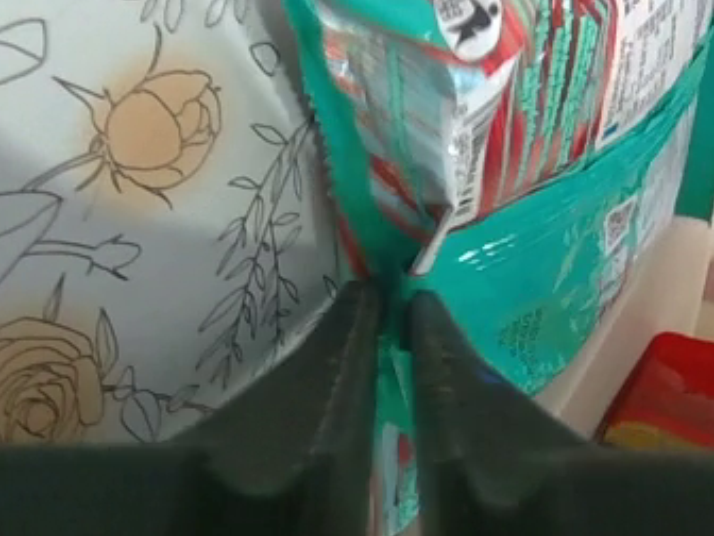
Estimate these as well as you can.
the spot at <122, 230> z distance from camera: 11 centimetres.
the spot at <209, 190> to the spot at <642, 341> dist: 23 centimetres.
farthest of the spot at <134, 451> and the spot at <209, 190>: The spot at <209, 190>.
